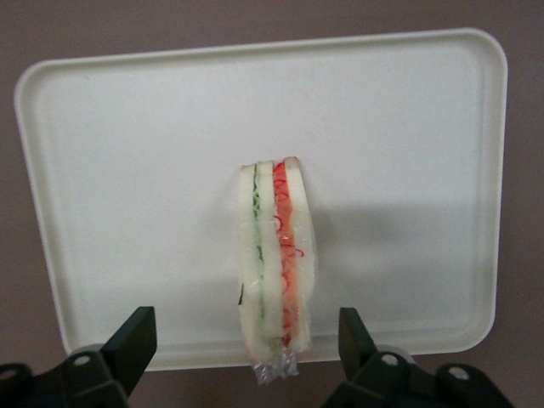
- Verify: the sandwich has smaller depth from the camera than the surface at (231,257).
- yes
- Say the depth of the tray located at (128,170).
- 27.2 cm
